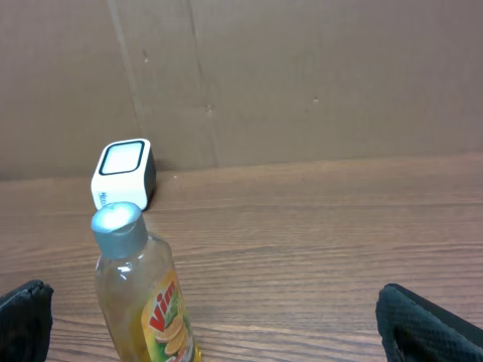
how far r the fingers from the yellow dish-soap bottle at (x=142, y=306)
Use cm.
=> around 13.9cm
